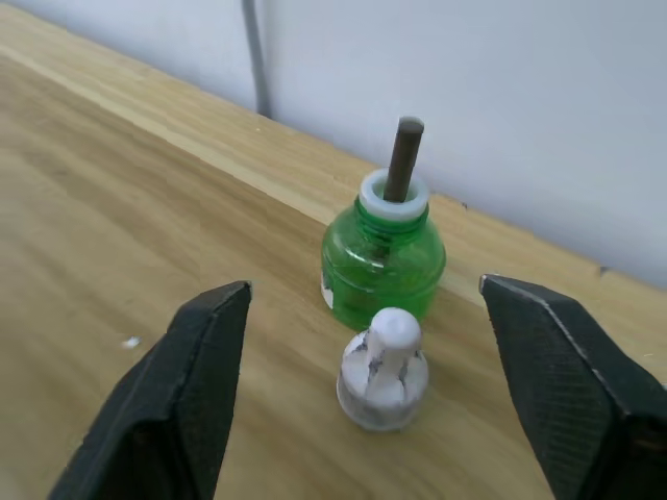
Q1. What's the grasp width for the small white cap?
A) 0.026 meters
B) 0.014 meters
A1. A

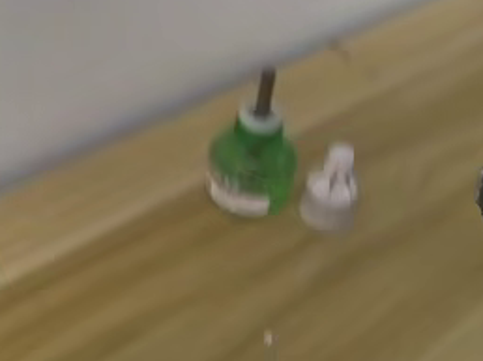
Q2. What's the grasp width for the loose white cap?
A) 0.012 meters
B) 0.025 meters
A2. B

